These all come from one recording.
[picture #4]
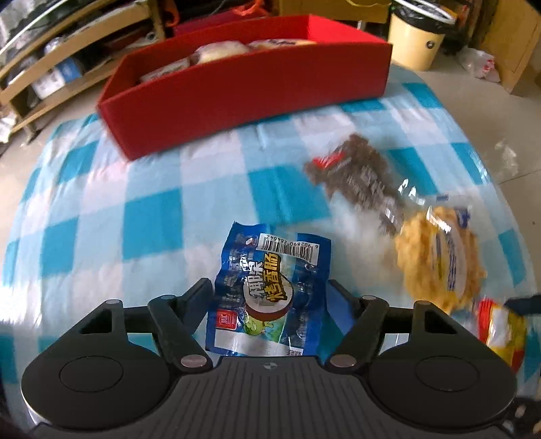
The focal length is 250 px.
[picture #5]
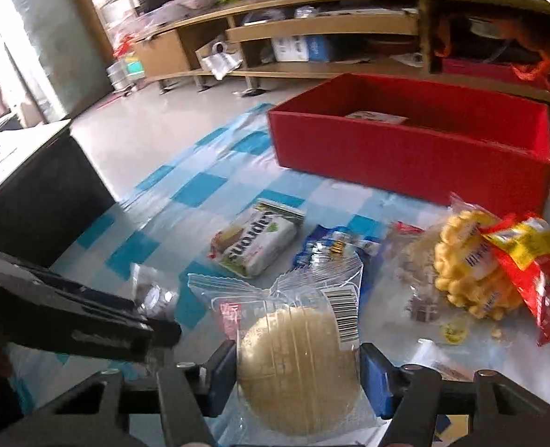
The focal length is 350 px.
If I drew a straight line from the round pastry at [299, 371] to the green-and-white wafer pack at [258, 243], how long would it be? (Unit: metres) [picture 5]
~0.184 m
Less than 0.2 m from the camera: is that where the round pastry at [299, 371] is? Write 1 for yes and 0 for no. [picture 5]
1
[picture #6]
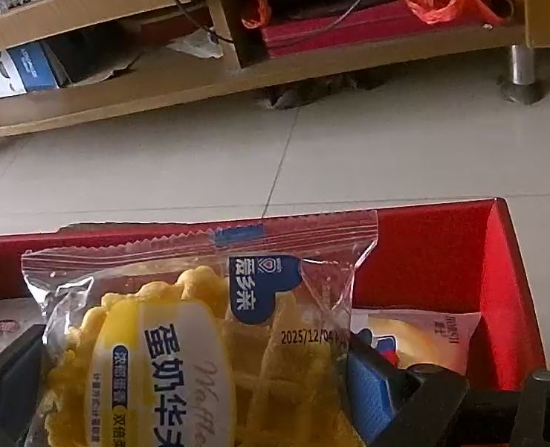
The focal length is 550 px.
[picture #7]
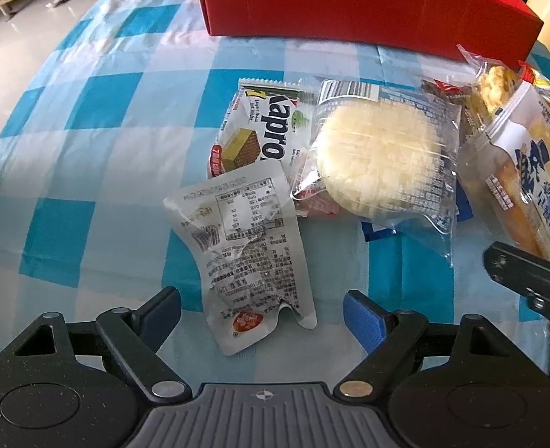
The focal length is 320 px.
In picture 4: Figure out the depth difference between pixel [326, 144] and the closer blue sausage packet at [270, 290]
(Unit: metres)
~0.074 m
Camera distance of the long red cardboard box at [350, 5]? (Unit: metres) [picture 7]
~0.192 m
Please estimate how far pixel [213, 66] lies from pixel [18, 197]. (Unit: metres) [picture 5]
~1.173 m
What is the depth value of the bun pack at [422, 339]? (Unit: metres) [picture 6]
~0.213 m
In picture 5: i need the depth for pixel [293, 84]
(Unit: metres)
~1.337 m
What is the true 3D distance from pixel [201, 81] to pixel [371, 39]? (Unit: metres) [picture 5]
~0.874 m
